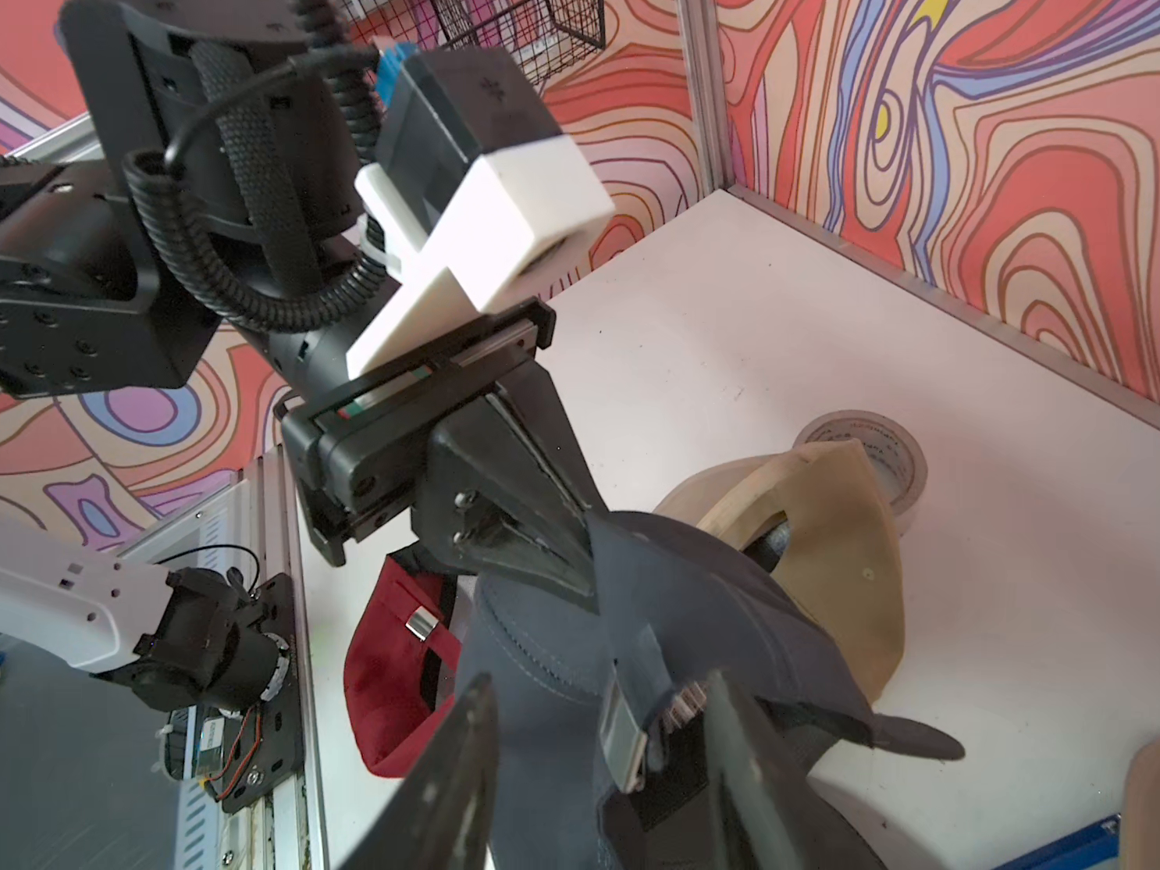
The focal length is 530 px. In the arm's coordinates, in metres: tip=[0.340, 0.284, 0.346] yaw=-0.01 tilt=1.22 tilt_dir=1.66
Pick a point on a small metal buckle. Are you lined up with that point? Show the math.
Small metal buckle: at (421, 624)
Where the gripper would land, going straight down: (737, 855)
Offset right in the picture ≈ -0.231 m
Offset up in the picture ≈ 0.138 m
Picture right, in the arm's axes = (cos(yaw), sin(yaw)) = (cos(-0.01), sin(-0.01)) = (1.000, -0.010)
Picture up, in the arm's axes = (-sin(yaw), cos(yaw)) = (0.010, 1.000)
Move = offset right × picture right + offset up × picture up = -0.231 × (1.000, -0.010) + 0.138 × (0.010, 1.000) = (-0.230, 0.140) m
Goal = tip + move = (0.340, 0.284) + (-0.230, 0.140) = (0.110, 0.424) m
Distance to move = √((-0.230)² + 0.140²) = 0.269 m
Lined up (within 0.02 m)? 0.269 ≥ 0.02, so no
